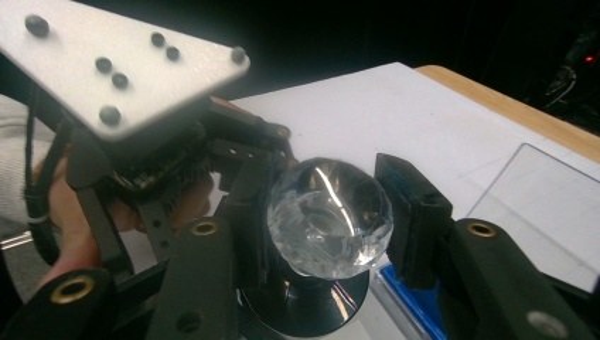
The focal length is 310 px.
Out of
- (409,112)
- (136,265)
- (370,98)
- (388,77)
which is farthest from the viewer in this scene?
(388,77)

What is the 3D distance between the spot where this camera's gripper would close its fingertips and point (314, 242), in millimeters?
30

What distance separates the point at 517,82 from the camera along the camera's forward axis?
136.7 centimetres

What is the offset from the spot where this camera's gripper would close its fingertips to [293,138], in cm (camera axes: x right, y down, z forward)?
(-1.5, -4.9, 27.1)

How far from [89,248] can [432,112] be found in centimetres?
42.0

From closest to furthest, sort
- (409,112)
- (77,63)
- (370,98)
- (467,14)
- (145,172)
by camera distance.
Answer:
(77,63) → (145,172) → (409,112) → (370,98) → (467,14)

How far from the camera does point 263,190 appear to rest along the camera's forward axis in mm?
87

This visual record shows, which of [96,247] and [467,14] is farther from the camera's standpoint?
[467,14]

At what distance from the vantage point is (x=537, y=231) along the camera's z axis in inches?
10.64

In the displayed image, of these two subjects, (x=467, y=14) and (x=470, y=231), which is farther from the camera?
(x=467, y=14)

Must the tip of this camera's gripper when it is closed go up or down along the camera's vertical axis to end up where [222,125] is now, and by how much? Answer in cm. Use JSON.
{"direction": "up", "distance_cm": 3.3}

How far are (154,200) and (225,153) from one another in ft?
0.14

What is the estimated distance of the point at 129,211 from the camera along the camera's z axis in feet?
0.48

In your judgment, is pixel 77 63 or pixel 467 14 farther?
pixel 467 14

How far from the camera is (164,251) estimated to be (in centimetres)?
12.8

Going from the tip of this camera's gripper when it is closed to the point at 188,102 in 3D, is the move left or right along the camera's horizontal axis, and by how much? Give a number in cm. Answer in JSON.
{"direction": "left", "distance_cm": 4.7}

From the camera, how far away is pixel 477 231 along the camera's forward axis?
72mm

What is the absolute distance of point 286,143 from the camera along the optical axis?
0.597ft

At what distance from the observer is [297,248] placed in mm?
85

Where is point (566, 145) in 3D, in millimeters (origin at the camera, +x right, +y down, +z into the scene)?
(347, -33, 394)

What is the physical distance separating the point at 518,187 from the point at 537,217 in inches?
3.67

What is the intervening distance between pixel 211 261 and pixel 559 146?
449 mm

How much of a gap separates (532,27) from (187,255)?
1590 mm

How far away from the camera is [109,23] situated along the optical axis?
10.4 cm

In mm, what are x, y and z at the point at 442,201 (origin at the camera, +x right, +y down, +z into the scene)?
(37, 8, 78)

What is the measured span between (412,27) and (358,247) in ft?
4.68

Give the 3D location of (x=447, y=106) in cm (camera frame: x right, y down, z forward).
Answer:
(21.4, -9.2, 43.8)
